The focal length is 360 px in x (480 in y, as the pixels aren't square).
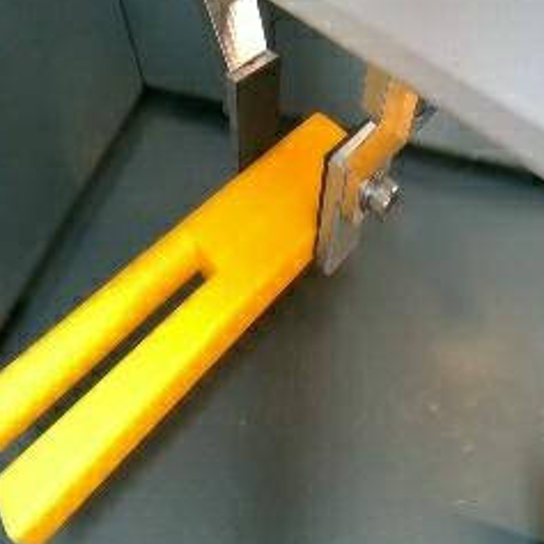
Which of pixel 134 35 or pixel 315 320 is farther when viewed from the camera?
pixel 134 35

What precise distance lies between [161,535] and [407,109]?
0.417 ft

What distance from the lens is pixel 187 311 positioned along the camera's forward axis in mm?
122

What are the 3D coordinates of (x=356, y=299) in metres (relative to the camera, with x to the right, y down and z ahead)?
(0.038, 0.009, 0.162)

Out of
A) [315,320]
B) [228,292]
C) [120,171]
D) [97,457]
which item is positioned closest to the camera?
[97,457]

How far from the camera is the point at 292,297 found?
0.531 feet

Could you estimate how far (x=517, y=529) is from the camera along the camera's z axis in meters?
0.121

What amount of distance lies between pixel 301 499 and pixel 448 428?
0.198 ft

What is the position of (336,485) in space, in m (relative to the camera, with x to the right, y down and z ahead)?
(0.023, 0.057, 0.126)

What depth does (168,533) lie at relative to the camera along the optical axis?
117 millimetres

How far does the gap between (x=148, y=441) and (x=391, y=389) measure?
3.73 inches

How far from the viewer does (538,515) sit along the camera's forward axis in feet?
0.405

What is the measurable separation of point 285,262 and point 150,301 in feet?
0.168

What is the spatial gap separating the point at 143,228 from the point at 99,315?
0.060 m

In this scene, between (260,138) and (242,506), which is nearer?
(242,506)

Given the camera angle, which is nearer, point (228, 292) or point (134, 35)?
point (228, 292)

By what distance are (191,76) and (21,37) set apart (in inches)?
3.27

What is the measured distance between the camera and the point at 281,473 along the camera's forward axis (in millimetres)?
127

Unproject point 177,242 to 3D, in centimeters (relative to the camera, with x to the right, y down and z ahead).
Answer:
(-3.6, -0.9, 13.9)

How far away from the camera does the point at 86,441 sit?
0.103 metres

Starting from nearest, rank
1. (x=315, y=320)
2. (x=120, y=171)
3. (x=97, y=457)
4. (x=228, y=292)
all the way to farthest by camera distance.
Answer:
(x=97, y=457) < (x=228, y=292) < (x=315, y=320) < (x=120, y=171)

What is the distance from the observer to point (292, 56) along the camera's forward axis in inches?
7.96

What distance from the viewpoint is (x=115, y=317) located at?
0.126 m
